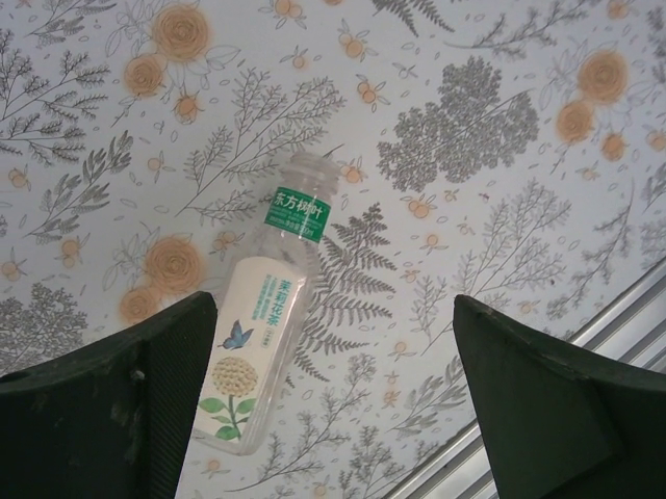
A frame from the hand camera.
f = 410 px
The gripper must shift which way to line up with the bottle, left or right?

left

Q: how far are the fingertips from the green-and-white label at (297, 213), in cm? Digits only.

12.9

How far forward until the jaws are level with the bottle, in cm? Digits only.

5.5

